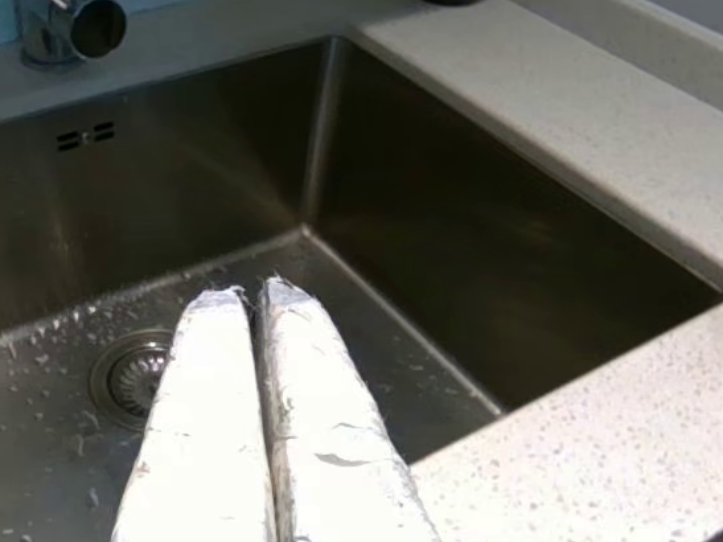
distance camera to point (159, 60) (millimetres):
697
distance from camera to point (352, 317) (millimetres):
814
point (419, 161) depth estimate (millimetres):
755
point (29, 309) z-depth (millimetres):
712
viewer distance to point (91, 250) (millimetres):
725
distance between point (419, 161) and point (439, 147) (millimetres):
27
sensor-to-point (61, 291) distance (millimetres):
725
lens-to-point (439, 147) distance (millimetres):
734
